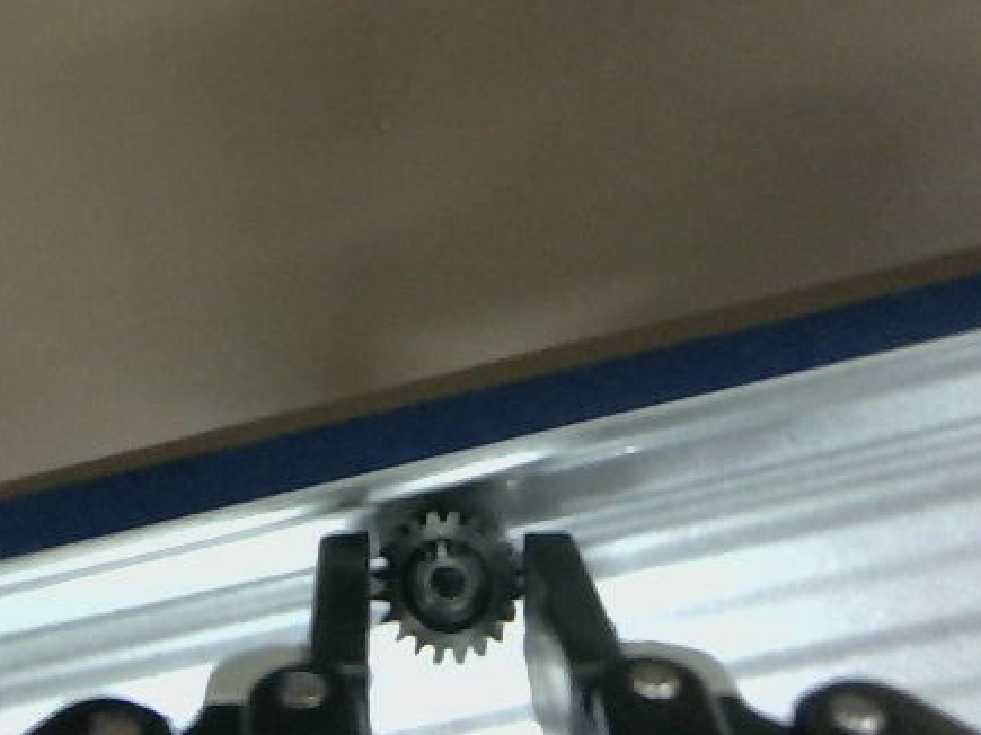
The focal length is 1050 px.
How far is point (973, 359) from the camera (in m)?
0.151
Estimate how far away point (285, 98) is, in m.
0.166
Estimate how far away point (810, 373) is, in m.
0.152
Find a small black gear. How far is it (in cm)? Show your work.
Position in the image: (449, 571)
Edges: (448, 512), (448, 650)
Size in pixels = 650 - 512 = 138 px
Actual size: about 1.9 cm
Distance from the camera = focal length * actual size / size in pixels = 1050 * 1.9 / 138 = 14.5 cm
